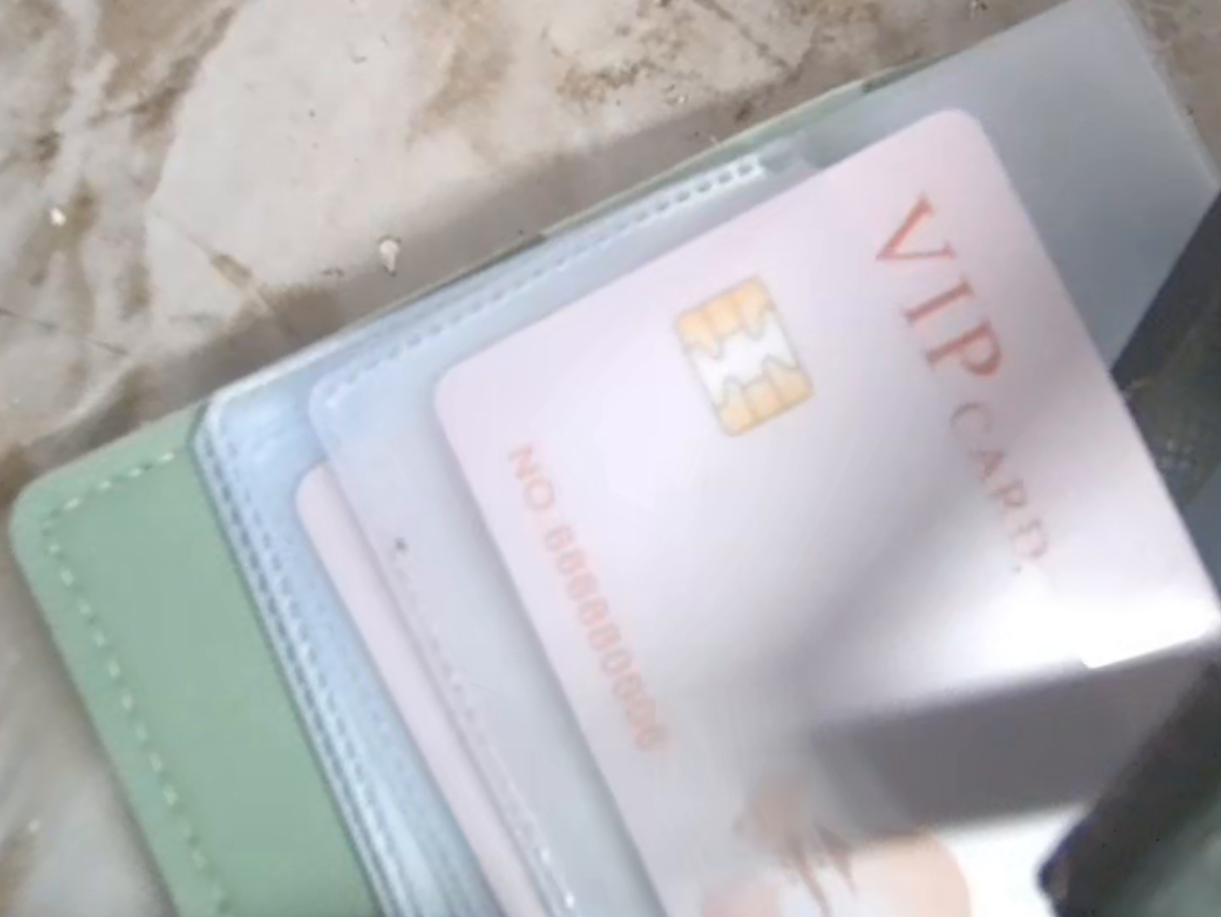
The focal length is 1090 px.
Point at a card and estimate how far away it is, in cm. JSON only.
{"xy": [807, 464], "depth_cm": 9.5}
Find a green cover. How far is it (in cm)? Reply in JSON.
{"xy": [115, 530], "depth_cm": 10.1}
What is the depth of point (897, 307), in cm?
9.6
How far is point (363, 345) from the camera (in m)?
0.10
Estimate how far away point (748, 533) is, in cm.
9.4
